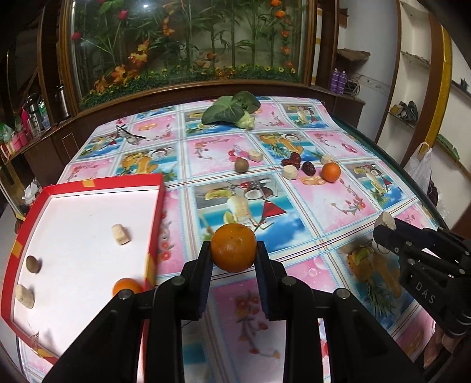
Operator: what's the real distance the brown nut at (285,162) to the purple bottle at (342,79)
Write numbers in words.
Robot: fifty-three inches
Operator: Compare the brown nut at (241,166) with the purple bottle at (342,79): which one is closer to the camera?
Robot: the brown nut
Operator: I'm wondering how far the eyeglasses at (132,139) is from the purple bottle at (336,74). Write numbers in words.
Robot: fifty-seven inches
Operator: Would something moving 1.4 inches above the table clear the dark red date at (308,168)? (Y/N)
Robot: Y
